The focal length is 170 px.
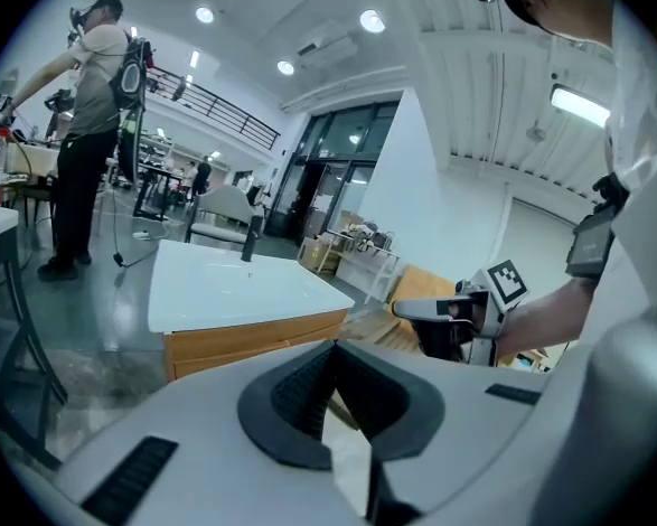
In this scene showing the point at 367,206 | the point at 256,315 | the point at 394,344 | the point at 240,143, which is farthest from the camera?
the point at 240,143

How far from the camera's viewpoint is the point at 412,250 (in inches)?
96.70

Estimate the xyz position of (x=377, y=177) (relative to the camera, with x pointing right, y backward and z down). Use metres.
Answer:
(0.936, -2.927, -1.632)

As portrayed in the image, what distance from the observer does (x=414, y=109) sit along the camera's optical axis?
2.501 meters

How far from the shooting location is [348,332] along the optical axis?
152.5cm

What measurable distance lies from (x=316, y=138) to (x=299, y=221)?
2694 millimetres

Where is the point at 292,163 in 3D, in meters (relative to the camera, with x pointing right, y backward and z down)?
(-1.132, -4.762, -3.100)

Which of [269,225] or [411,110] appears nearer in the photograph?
[411,110]

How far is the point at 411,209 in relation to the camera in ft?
8.229

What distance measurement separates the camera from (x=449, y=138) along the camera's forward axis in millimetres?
1757

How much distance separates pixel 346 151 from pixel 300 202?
183.7 cm

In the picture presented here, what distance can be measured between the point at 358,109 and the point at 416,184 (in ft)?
10.797

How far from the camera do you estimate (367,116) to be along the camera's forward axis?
11.450 ft

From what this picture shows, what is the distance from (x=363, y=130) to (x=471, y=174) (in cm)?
286.7

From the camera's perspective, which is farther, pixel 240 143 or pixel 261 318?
pixel 240 143

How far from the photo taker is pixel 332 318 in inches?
23.72

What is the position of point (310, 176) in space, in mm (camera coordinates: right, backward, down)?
(-521, -4501, -2493)

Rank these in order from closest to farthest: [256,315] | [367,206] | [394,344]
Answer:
[256,315]
[394,344]
[367,206]

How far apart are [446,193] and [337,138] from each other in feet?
11.100

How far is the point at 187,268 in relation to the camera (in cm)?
38.5

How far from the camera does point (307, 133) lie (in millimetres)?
4698

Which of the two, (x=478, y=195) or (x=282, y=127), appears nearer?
(x=478, y=195)

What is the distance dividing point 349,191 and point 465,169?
237.4 cm
